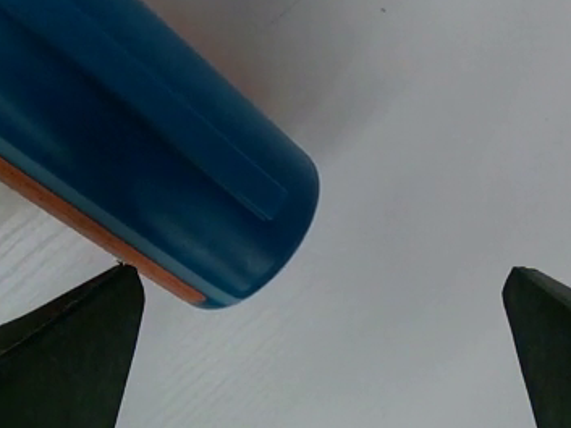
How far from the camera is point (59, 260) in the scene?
20.2 cm

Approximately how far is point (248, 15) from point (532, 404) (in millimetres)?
135

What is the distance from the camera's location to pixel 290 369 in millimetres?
247

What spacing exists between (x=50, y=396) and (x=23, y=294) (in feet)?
0.345

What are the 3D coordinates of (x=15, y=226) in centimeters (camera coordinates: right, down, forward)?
(-8.0, 0.4, 19.5)

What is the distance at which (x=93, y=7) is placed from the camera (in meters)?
0.138

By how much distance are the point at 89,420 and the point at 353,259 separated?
0.133 m

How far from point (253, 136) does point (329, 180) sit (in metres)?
0.065

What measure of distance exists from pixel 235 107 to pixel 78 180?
4.2 cm

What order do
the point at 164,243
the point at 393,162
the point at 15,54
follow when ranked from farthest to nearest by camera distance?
the point at 393,162
the point at 164,243
the point at 15,54

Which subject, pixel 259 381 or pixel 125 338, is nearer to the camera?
pixel 125 338

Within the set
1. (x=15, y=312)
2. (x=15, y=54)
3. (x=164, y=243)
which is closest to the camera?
(x=15, y=54)

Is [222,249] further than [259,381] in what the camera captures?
No

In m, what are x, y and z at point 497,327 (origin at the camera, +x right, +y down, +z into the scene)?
(0.095, 0.051, 0.276)

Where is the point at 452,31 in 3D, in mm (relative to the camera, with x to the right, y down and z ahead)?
(58, -64, 215)

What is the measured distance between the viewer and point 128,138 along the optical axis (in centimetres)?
14.1

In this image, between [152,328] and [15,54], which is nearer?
[15,54]

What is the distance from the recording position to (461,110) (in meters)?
0.229

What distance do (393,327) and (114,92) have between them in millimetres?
160

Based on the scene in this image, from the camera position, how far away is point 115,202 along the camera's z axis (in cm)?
14.6

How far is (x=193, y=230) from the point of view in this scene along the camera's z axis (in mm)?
154

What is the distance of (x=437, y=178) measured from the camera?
236 millimetres

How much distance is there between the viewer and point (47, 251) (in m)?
0.200
